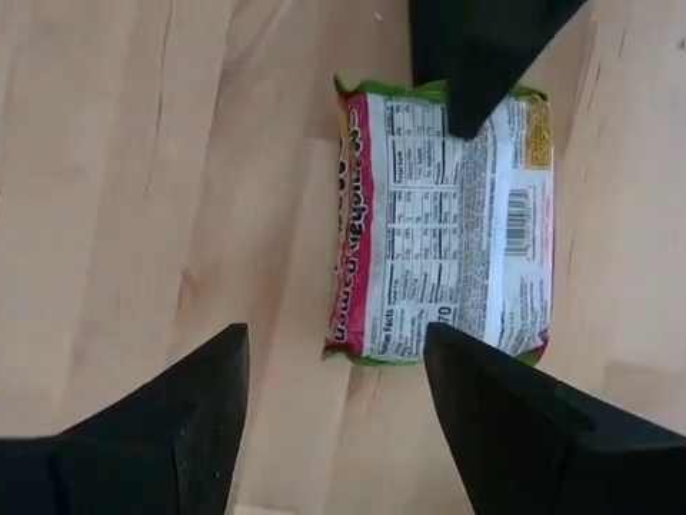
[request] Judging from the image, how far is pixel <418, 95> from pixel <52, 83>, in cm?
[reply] About 17.0cm, straight-line.
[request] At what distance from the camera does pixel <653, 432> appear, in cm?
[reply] 6.4cm or so.
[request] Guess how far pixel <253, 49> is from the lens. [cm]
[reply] 22.6cm.
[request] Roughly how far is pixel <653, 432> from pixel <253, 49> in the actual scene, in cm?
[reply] About 22.1cm.
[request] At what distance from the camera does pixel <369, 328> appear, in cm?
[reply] Roughly 19.4cm.
